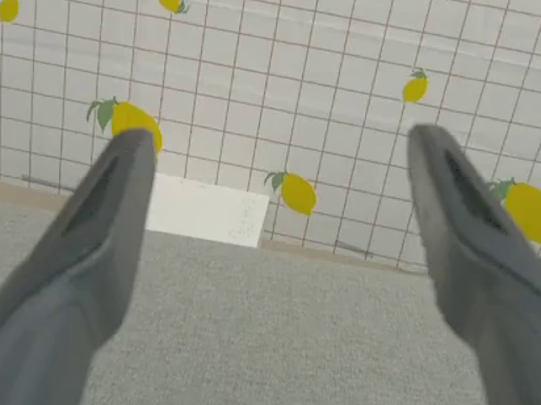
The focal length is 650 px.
Estimate the true distance between the spot at pixel (500, 129) and the spot at pixel (529, 15).
(A) 16 centimetres (B) 9 centimetres
A
Between the spot at pixel (45, 309) and the spot at pixel (395, 188), which is at greater depth?
(A) the spot at pixel (395, 188) (B) the spot at pixel (45, 309)
A
How far does the spot at pixel (269, 309) sit from the spot at pixel (395, 188)?
(A) 59 centimetres (B) 28 centimetres
A
What's the straight distance from the spot at pixel (418, 101) over to the spot at pixel (163, 279)?
(A) 58 centimetres (B) 83 centimetres
A
What depth would a depth sensor at the camera report for the spot at pixel (269, 309)?
(A) 40 centimetres (B) 85 centimetres
A
Could you estimate how far the spot at pixel (529, 15) is from the camera?
(A) 82 centimetres (B) 144 centimetres (C) 252 centimetres (D) 441 centimetres
A
Give the depth of the spot at pixel (163, 279) relative to the camera.
(A) 42 centimetres (B) 29 centimetres
A
